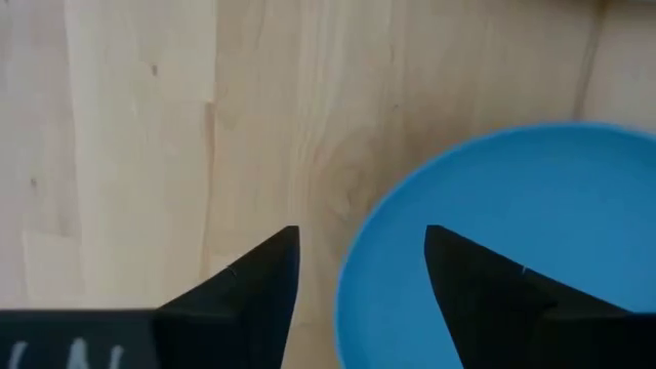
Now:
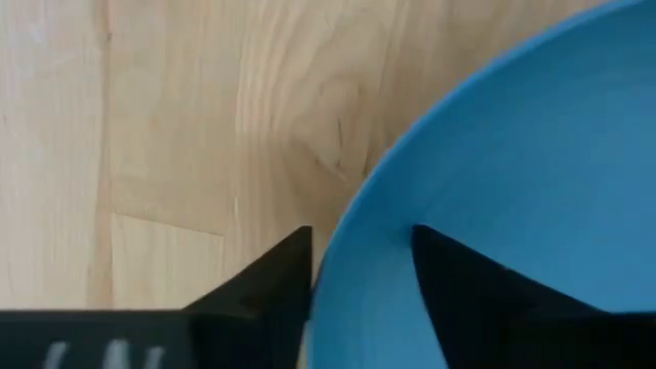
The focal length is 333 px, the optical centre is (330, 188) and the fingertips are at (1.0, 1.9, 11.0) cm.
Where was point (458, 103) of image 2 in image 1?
[412, 181]
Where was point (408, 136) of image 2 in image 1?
[387, 199]
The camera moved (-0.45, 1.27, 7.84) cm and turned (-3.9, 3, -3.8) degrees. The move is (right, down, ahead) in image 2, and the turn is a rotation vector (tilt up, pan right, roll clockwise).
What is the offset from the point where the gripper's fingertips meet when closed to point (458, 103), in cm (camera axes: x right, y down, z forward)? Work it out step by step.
Match in image 1: (412, 181)
Lens distortion: small
Corrected for the turn = (412, 181) rotated by (3.9, -3, 3.8) degrees = (395, 163)
Parallax in x = 395 - 458 = -63 px
Pixels from centre = 395 - 330 = 65 px
Depth = (focal length × move right - pixels from centre × move ahead) / parallax = (333 × (-0.45) - 65 × 7.84) / (-63) = (-149.85 - 509.6) / (-63) = -659.45 / (-63) = 10.5 cm
Right of the camera = (x - centre x) × depth / focal length = (458 - 330) × 10.5 / 333 = 4.0 cm
Down from the camera = (y - centre y) × depth / focal length = (103 - 188) × 10.5 / 333 = -2.7 cm
From the fingertips = (right, down, depth) - fingertips = (4.0, -2.7, 10.5) - (1.0, 1.9, 11.0) = (3.0, -4.6, -0.5) cm
Between the fingers? no
